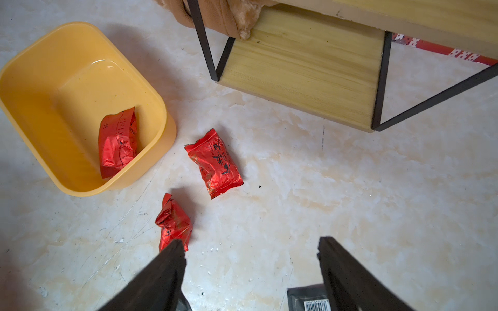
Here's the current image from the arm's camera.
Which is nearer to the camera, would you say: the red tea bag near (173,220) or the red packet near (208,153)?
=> the red tea bag
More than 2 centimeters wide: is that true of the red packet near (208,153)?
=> yes
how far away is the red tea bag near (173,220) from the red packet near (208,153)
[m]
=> about 0.099 meters
